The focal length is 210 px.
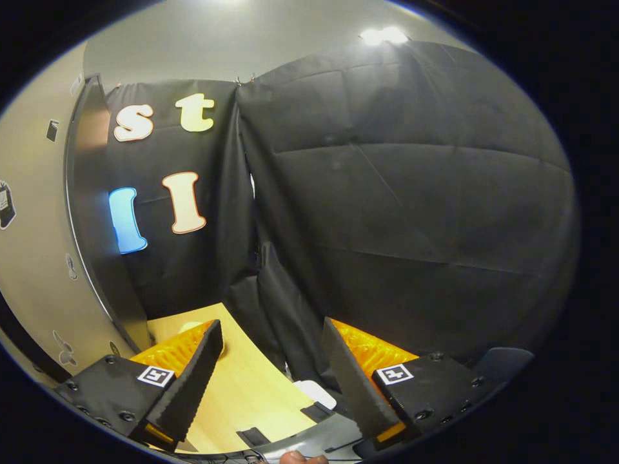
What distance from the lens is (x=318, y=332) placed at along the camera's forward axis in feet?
2.904

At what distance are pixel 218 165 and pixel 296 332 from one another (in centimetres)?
102.3

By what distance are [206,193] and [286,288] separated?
0.639m

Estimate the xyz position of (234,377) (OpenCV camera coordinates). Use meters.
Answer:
(-0.198, 0.501, 0.440)

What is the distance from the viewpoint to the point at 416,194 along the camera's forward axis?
523 mm

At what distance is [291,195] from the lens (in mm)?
781

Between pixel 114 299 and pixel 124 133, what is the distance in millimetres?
781

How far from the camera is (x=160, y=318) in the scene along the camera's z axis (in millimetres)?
684

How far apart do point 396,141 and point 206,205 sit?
0.832 metres

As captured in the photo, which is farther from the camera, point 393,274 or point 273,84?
point 273,84

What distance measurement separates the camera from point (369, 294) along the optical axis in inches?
26.11

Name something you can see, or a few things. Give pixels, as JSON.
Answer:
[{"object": "door", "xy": [31, 245]}]

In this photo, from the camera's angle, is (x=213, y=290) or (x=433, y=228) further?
(x=213, y=290)

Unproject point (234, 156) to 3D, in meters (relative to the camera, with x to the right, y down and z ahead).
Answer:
(-0.355, -0.427, 0.904)

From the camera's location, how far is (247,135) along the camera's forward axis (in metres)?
0.869

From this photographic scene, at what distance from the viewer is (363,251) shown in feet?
2.131

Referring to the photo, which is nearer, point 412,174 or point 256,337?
point 412,174

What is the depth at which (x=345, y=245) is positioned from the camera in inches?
27.05
